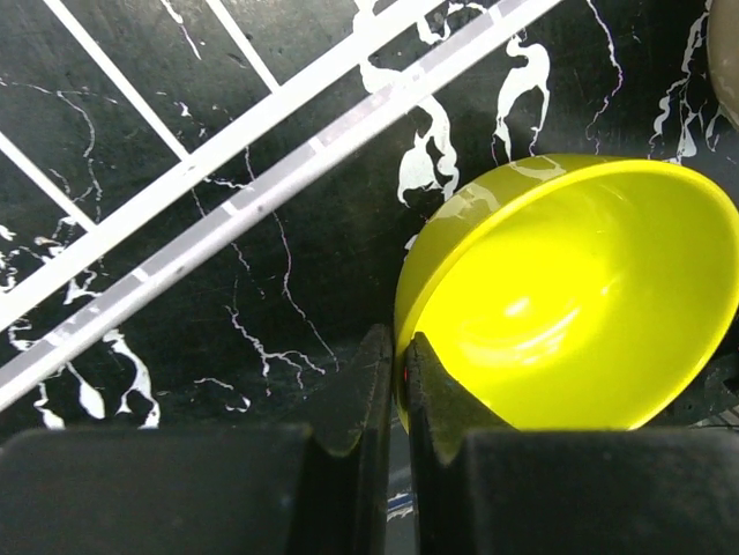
farther from camera: the spot at (528, 49) or the spot at (512, 333)?
spot at (512, 333)

farther from camera: the spot at (312, 371) or the spot at (621, 235)?
spot at (312, 371)

What is the depth value of the spot at (467, 175) (cm)? Digits only.
17.6

How far away does the spot at (639, 302) sit from the point where this was shot (cm)? Digits only.
17.5

Judging from the image, how far is the spot at (312, 371) from the spot at (519, 306) (cm)? Digits only.
8.3

What is the distance between the camera and the spot at (519, 306) (cm)? Digits only.
18.8

